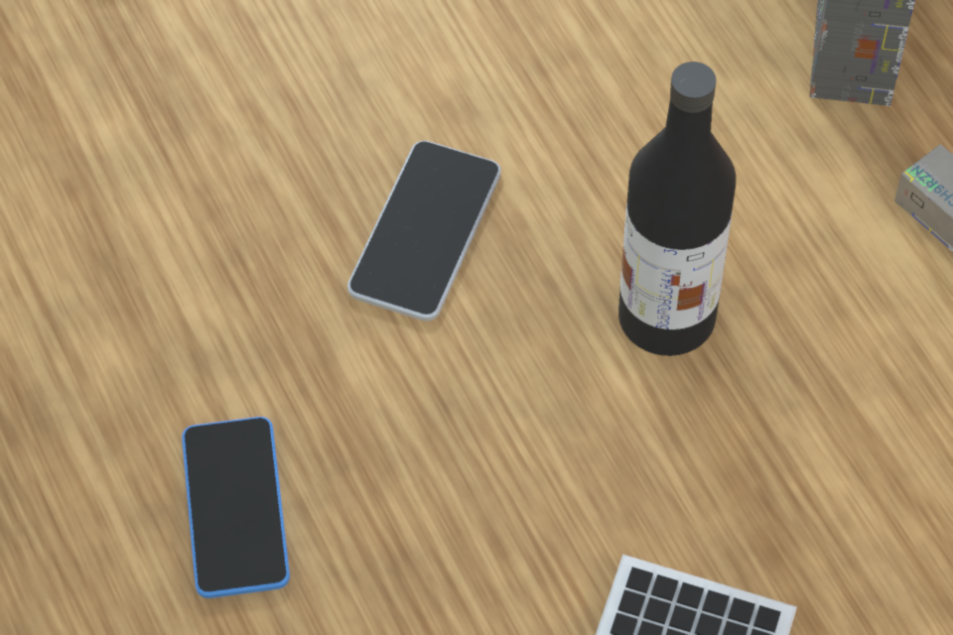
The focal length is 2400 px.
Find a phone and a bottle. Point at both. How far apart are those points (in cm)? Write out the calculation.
Phone: pixel (424, 230), depth ≈ 188.8 cm
Bottle: pixel (677, 223), depth ≈ 168.0 cm
Offset in the image plane ≈ 18.2 cm
Depth offset = 188.8 - 168.0 = 20.8 cm
Total distance = sqrt(offset in the image plane^2 + depth offset^2) = sqrt(18.2^2 + 20.8^2) = 27.6 cm
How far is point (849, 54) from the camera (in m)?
1.906
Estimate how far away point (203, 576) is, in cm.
173.5
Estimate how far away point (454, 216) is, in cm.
189.5
